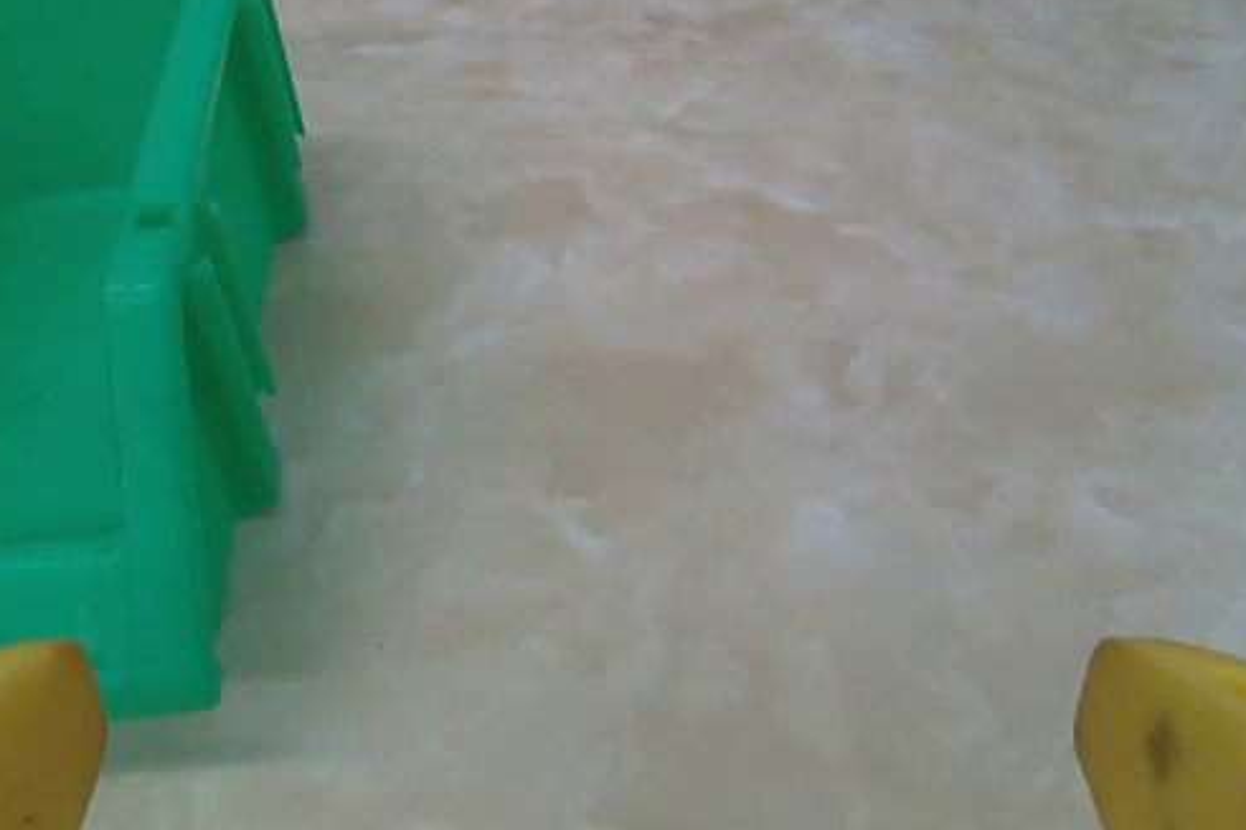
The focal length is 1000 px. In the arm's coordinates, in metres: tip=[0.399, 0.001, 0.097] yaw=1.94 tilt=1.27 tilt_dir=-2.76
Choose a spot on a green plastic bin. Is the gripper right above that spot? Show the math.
Green plastic bin: at (36, 112)
Spot straight below the gripper: below the picture
Error right in the picture ≈ -0.146 m
Error up in the picture ≈ 0.183 m
Picture right, in the arm's axes = (cos(yaw), sin(yaw)) = (cos(1.94), sin(1.94)) = (-0.361, 0.933)
Picture up, in the arm's axes = (-sin(yaw), cos(yaw)) = (-0.933, -0.361)
Move = error right × picture right + error up × picture up = -0.146 × (-0.361, 0.933) + 0.183 × (-0.933, -0.361) = (-0.118, -0.202) m
New position = tip + move = (0.399, 0.001) + (-0.118, -0.202) = (0.281, -0.201) m
Length of the move = √((-0.118)² + (-0.202)²) = 0.234 m
Lined up (within 0.02 m)? 0.234 ≥ 0.02, so no
